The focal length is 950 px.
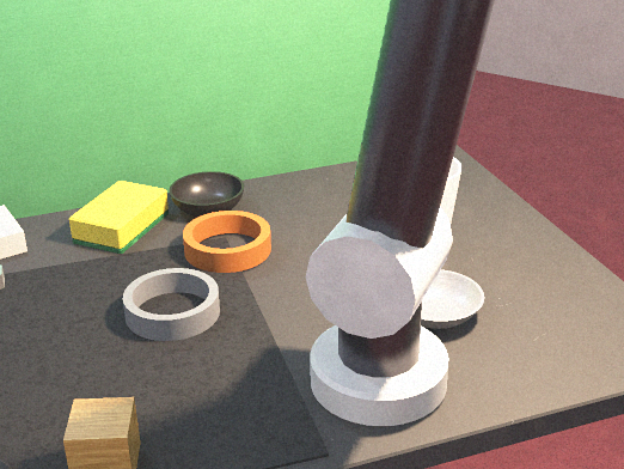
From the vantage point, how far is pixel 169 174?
1.34 metres

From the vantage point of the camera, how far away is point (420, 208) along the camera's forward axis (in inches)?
28.31

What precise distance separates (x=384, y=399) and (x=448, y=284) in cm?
21.6

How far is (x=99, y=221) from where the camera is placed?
1.05m

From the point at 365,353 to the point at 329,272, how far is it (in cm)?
8.8

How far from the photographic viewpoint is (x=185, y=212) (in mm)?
1111

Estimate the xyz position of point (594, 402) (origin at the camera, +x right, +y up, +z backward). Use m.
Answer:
(0.246, -0.146, -0.826)

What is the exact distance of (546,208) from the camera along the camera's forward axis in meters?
2.91

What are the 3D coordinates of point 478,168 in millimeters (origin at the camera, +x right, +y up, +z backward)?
(217, 86, -1232)

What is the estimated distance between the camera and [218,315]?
938 mm

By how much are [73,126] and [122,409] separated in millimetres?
610

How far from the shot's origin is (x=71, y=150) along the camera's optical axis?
50.10 inches

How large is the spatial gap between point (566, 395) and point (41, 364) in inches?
18.74

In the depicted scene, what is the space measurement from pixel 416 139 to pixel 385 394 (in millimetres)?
224

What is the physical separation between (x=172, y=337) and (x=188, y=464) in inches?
6.79

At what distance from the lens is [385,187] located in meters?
0.71

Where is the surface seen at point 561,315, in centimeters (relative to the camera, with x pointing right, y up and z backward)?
(24.6, -8.0, -93.9)

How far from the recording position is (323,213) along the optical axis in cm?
113.1
